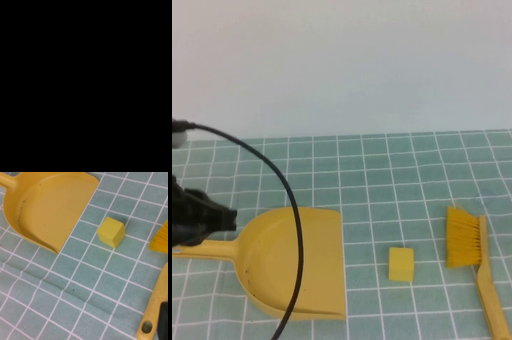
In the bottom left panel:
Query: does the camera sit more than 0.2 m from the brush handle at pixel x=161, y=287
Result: yes
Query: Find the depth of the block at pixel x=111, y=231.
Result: approx. 0.351 m
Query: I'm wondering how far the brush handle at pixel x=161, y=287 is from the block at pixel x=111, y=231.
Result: approx. 0.119 m
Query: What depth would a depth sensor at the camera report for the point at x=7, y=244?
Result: approx. 0.440 m
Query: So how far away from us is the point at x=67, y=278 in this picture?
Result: approx. 0.377 m
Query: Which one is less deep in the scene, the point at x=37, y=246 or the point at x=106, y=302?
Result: the point at x=106, y=302
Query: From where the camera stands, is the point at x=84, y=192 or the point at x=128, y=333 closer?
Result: the point at x=128, y=333
